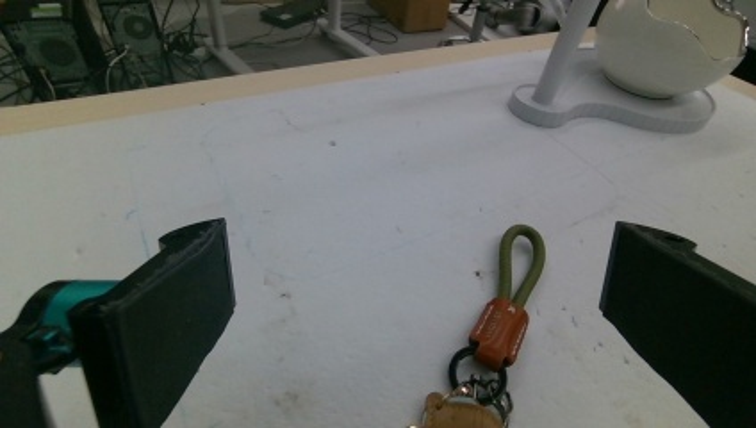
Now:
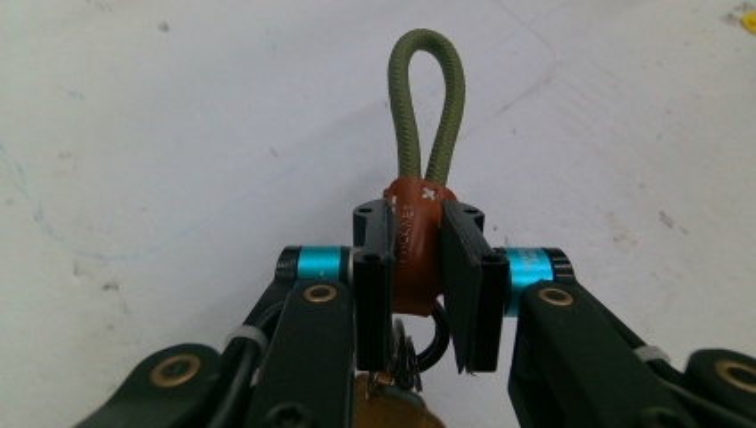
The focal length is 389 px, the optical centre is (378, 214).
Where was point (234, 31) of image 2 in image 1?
[377, 150]
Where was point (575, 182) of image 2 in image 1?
hidden
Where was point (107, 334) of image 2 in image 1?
[280, 325]
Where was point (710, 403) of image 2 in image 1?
on the gripper
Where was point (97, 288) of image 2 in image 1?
[277, 294]
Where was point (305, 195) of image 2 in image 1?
[419, 260]
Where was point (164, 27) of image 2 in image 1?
[333, 144]
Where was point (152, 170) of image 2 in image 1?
[318, 228]
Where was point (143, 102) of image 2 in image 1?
[316, 186]
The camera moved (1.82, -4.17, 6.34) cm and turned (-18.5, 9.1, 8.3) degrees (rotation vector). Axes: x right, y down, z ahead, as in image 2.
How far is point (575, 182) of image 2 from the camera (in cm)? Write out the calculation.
Same point in image 1: hidden, so can't triangulate
Depth by eye ≈ 20.2 cm
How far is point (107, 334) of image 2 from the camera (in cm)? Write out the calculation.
Same point in image 1: (280, 325)
Lens distortion: small
Without the rotation = (280, 325) rotated by (18.5, -9.1, -8.3) degrees = (225, 216)
Shift in x = 225 - 107 = 118 px
Pixels from centre = 225 - 378 = -153 px
Depth = (focal length · move right - pixels from centre · move ahead) / shift = (389 · 1.82 - (-153) · 6.34) / 118 = (707.98 - (-970.02)) / 118 = 1678 / 118 = 14.2 cm
